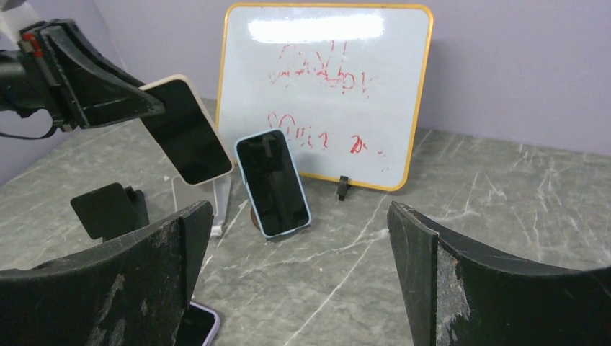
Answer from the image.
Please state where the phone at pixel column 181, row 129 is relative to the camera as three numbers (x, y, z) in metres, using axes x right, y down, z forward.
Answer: (-0.166, -0.054, 0.399)
